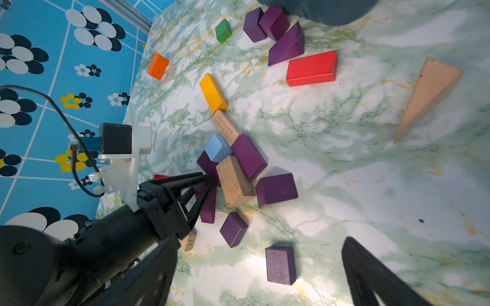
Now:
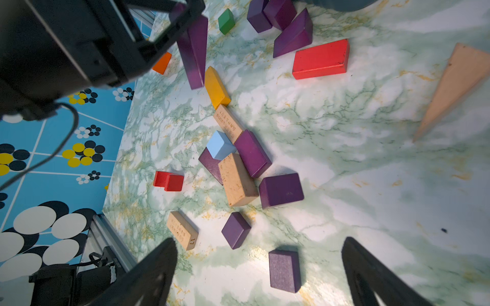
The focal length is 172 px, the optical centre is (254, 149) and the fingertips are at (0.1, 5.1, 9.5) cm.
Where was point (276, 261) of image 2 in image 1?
[272, 256]
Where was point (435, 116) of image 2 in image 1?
[410, 120]
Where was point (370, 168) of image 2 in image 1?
[357, 167]
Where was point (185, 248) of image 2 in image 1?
[183, 249]
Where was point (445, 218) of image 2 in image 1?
[422, 210]
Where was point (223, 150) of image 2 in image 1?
[221, 153]
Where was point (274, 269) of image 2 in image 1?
[271, 264]
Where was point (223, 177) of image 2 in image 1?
[221, 178]
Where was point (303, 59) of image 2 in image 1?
[296, 68]
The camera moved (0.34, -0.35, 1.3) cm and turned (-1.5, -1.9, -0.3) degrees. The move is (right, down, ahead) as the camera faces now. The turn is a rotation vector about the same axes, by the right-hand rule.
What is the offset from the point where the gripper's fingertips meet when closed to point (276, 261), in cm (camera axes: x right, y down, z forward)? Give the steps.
Match in image 1: (272, 256)
Lens distortion: small
Corrected for the turn = (272, 256) rotated by (1.5, 1.9, 0.3) degrees = (277, 250)
Parallax in y = 250 − 261 = -11 px
Pixels from centre = 250 − 149 = 101 px
Depth = (focal length × move down − pixels from centre × move ahead) / parallax = (172 × (-0.35) − 101 × 1.3) / (-11) = (-60.2 − 131.3) / (-11) = -191.5 / (-11) = 17.4 cm
Right of the camera ≈ 2.2 cm
Down from the camera ≈ 10.6 cm
Offset = (right, down, depth) − fingertips = (2.2, 10.6, 17.4) − (0.1, 5.1, 9.5) = (2.1, 5.5, 7.9) cm
Would closing now pinch that exact spot? no
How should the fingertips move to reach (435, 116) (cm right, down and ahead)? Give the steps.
Match in image 1: (410, 120)
Lens distortion: small
Corrected for the turn = (410, 120) rotated by (1.5, 1.9, 0.3) degrees = (422, 115)
Parallax in x = 422 − 435 = -13 px
Pixels from centre = 422 − 254 = 168 px
Depth = (focal length × move right − pixels from centre × move ahead) / parallax = (172 × 0.34 − 168 × 1.3) / (-13) = (58.48 − 218.4) / (-13) = -159.92 / (-13) = 12.3 cm
Right of the camera ≈ 13.0 cm
Down from the camera ≈ -2.2 cm
Offset = (right, down, depth) − fingertips = (13.0, -2.2, 12.3) − (0.1, 5.1, 9.5) = (12.9, -7.3, 2.8) cm
Would closing now pinch that exact spot? no
